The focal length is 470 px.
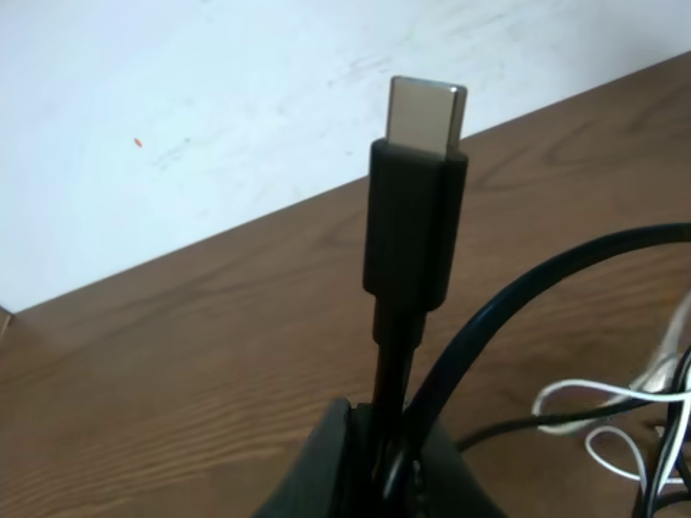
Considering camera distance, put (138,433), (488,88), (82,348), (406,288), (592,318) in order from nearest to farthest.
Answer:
(406,288)
(592,318)
(138,433)
(488,88)
(82,348)

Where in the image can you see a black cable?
[412, 216]

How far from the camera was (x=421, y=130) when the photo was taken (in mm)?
72

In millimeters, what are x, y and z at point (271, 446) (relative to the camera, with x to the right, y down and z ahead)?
(-67, 173, 436)

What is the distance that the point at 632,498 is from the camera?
30.2 cm

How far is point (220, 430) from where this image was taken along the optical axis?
470mm

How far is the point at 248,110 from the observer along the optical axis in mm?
575

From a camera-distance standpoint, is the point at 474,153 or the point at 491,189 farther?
the point at 474,153

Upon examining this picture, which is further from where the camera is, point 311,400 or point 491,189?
point 491,189

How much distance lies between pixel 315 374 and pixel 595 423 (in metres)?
0.254

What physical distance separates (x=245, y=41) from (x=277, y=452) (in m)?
0.429

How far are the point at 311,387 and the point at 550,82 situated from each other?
1.588 feet

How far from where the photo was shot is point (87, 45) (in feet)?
1.677

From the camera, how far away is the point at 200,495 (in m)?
0.430

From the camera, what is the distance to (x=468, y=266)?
485 mm

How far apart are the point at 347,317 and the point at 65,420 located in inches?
13.90

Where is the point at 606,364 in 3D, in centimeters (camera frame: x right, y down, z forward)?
(21.4, 8.7, 36.5)

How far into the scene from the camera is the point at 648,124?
521 millimetres
